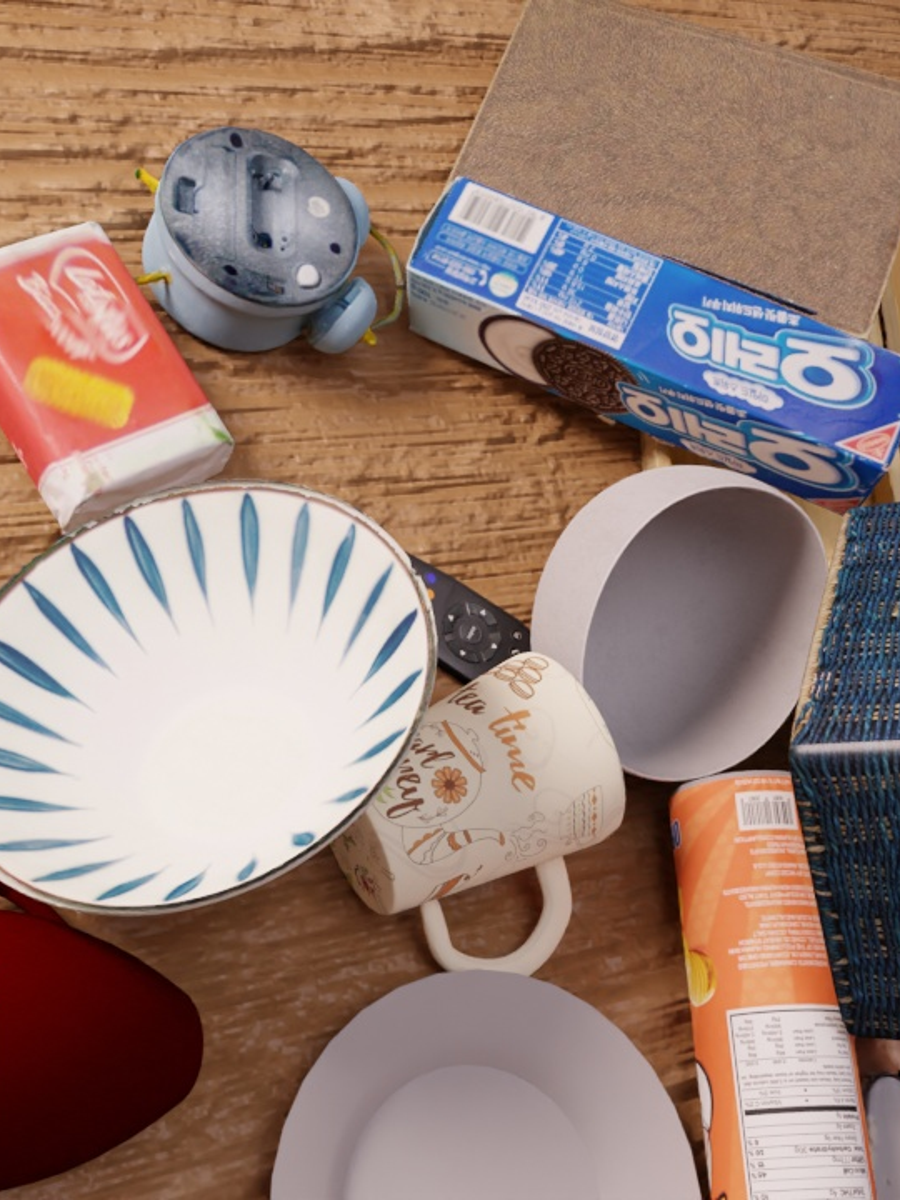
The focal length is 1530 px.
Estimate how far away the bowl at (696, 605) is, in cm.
64.9
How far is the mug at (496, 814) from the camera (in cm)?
59.7
